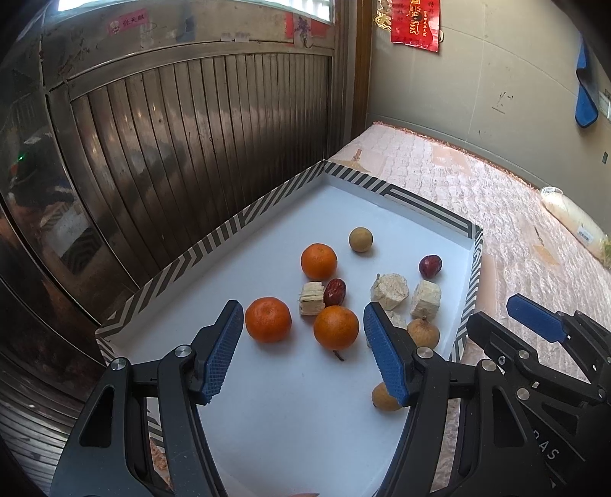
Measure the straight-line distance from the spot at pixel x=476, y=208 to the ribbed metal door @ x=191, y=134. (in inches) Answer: Just about 17.3 inches.
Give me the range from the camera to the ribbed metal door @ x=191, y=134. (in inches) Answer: It's roughly 10.1 inches from the lens.
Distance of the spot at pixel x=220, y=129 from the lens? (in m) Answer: 0.297 metres, roughly.
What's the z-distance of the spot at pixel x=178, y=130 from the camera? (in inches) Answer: About 9.2 inches from the camera.
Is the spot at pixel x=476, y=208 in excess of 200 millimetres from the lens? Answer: Yes
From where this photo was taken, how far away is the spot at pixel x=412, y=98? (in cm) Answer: It's about 62.0 centimetres away.
